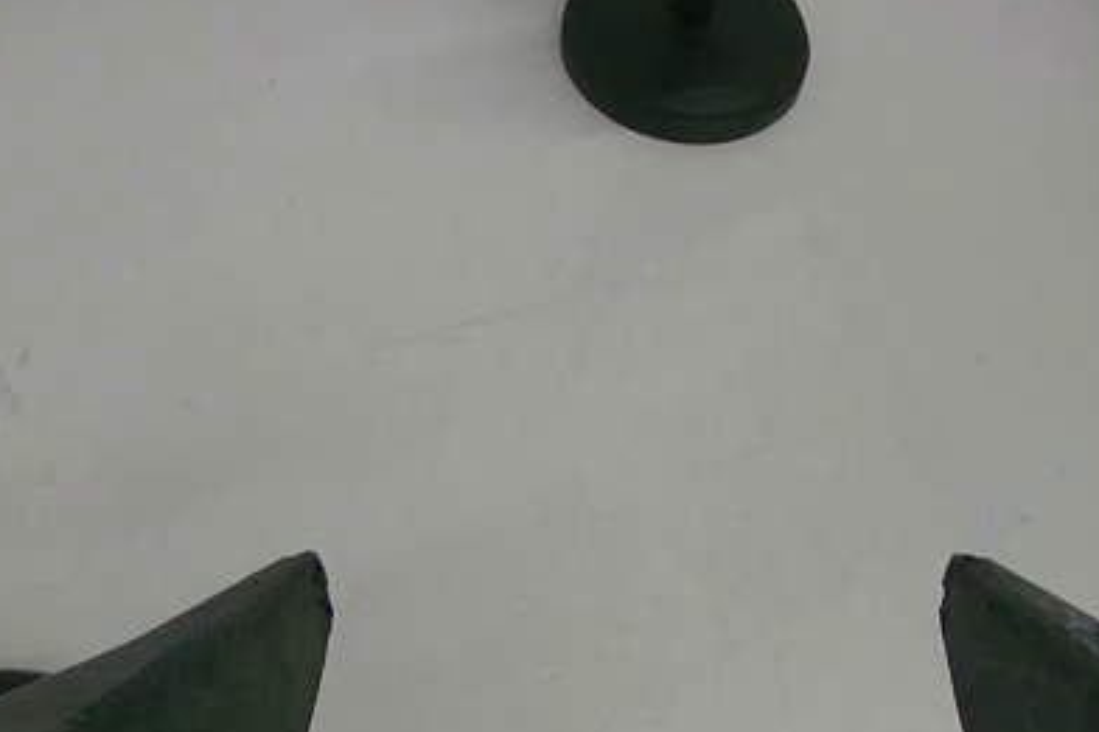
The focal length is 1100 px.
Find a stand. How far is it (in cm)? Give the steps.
Location: (685, 51)
Edge pixels: (564, 13), (802, 79)
Apparent size = √((802 - 564)² + (79 - 13)²) = 247 px
True size ≈ 10.9 cm
Distance = focal length × true size / apparent size = 1100 × 10.9 / 247 = 48.5 cm
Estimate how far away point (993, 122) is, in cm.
50.2
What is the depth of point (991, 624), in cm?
12.9
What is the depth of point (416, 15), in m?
0.492
